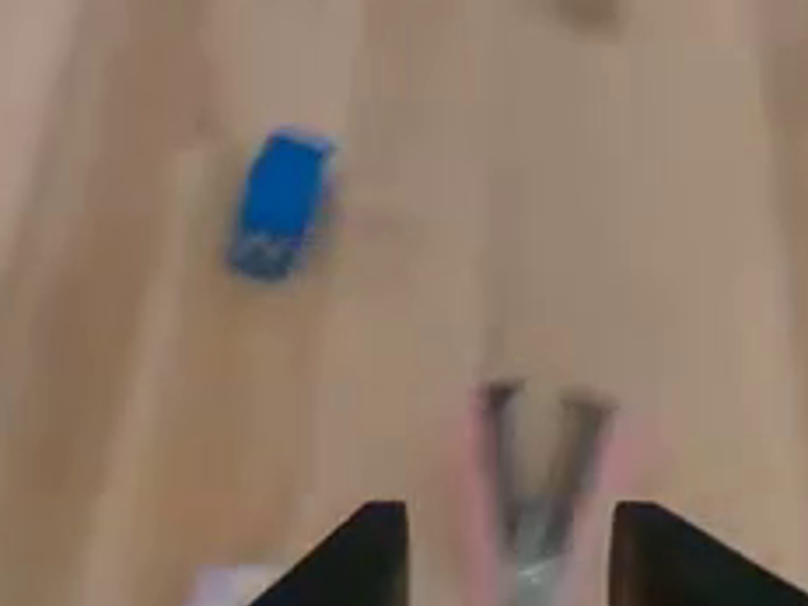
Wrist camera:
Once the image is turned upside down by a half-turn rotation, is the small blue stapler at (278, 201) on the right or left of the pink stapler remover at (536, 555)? Right
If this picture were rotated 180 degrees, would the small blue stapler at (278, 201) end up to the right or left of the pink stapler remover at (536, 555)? Right
